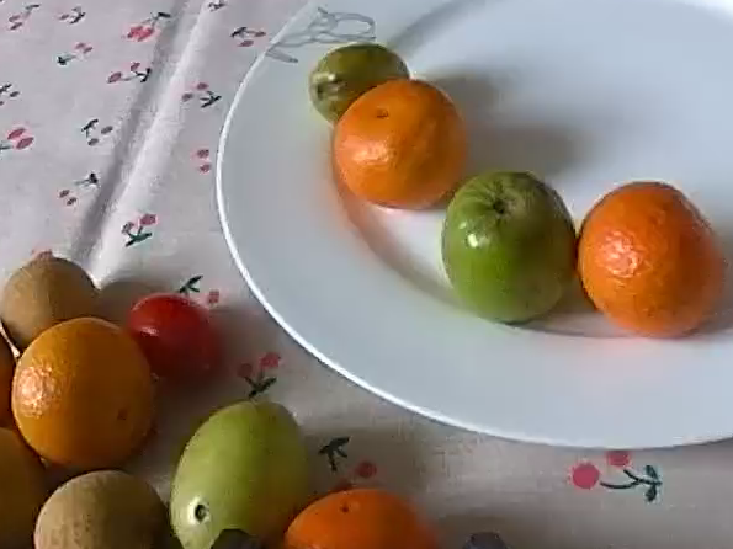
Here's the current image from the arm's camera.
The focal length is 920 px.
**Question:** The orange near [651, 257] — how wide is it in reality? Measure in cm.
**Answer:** roughly 3.2 cm

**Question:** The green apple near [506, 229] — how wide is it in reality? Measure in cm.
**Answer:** roughly 2.7 cm

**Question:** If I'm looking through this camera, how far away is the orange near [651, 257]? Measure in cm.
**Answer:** roughly 17.1 cm

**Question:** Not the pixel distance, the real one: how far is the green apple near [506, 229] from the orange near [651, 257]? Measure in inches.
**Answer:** roughly 1.2 in

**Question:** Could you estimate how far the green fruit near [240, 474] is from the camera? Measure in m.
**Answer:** roughly 0.171 m

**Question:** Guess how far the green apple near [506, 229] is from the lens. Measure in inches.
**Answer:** roughly 7.1 in

